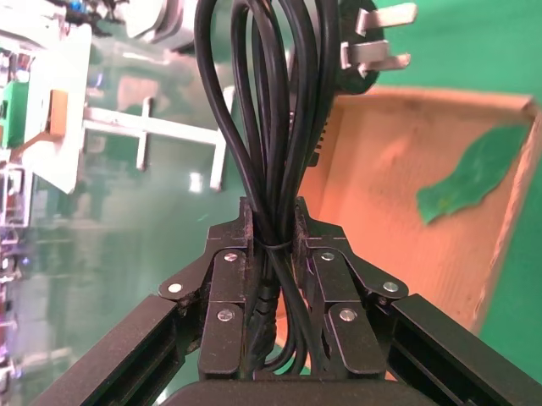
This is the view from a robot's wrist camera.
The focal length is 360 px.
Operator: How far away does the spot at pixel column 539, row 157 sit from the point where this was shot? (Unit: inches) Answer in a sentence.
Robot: The spot at pixel column 539, row 157 is at a depth of 10.9 in.
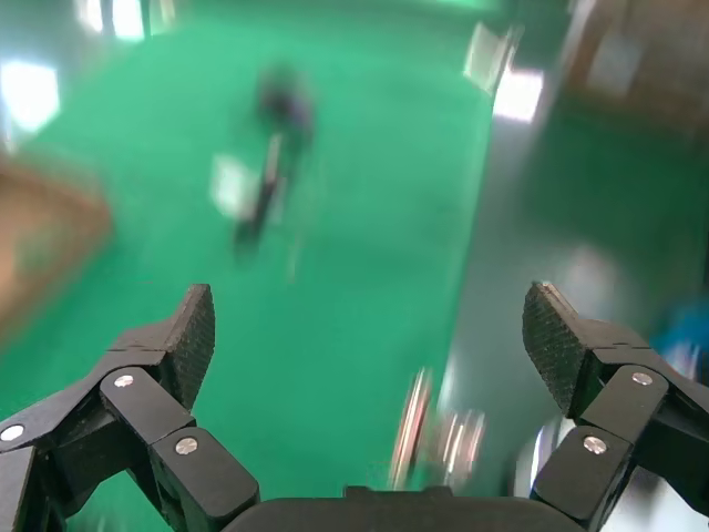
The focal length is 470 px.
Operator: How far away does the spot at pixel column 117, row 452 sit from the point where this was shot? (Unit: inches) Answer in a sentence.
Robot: The spot at pixel column 117, row 452 is at a depth of 4.0 in.
